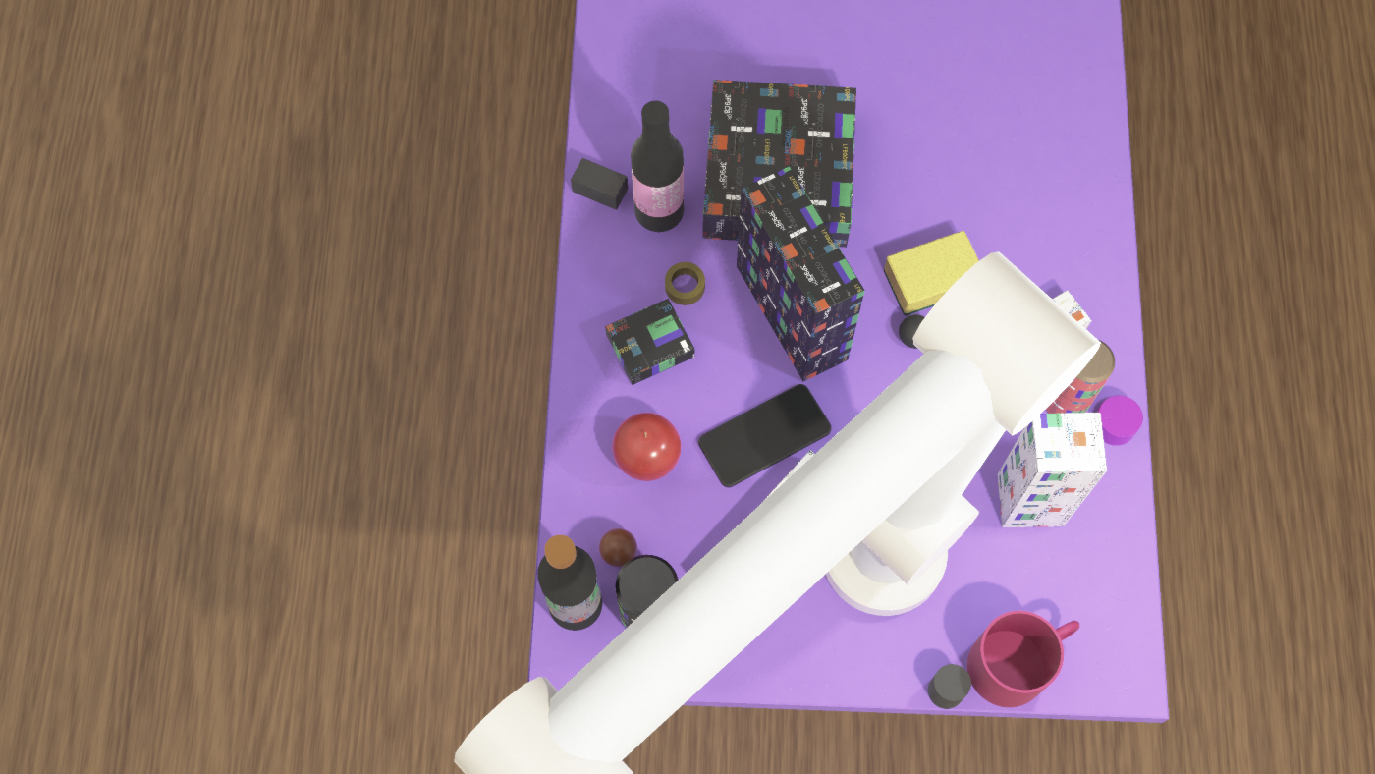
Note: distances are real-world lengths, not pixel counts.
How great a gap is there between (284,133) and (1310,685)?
2069 millimetres

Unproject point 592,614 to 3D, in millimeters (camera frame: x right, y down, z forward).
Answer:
(-103, 246, 1763)

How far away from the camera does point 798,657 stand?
5.853ft

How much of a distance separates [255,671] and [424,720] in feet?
0.973

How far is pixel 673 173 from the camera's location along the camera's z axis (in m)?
1.842

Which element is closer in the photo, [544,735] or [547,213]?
[544,735]

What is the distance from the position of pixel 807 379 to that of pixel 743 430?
0.100 metres

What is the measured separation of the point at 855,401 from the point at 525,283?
1.185 m

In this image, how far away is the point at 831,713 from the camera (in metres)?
2.673

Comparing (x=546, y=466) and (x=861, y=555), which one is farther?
(x=546, y=466)

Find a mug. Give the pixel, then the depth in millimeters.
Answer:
(1017, 657), 1779 millimeters

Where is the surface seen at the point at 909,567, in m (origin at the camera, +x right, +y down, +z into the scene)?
(0.219, 0.178, 1.604)

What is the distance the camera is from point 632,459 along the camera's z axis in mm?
1801

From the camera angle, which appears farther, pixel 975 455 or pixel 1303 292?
pixel 1303 292

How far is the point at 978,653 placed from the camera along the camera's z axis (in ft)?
5.604

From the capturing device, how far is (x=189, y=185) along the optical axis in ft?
9.916

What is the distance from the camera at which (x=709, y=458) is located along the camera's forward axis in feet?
6.093

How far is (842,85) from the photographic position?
2.040 metres
